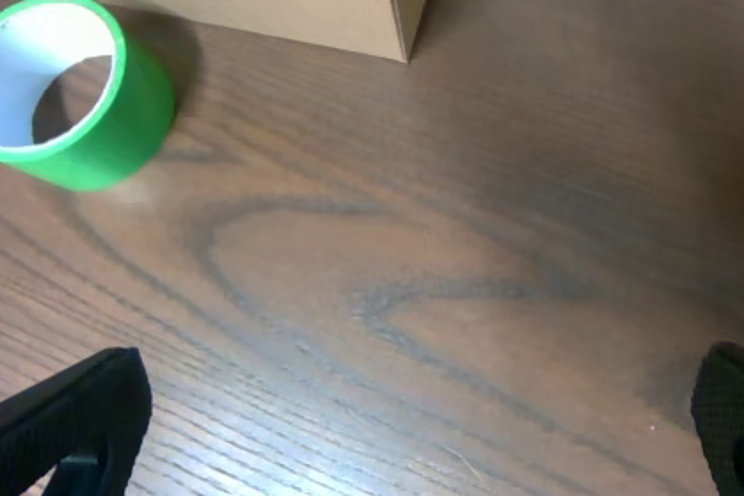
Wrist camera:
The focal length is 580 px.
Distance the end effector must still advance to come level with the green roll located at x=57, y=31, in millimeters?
about 234 mm
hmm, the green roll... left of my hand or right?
left
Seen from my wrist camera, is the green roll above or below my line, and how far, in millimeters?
17 mm up
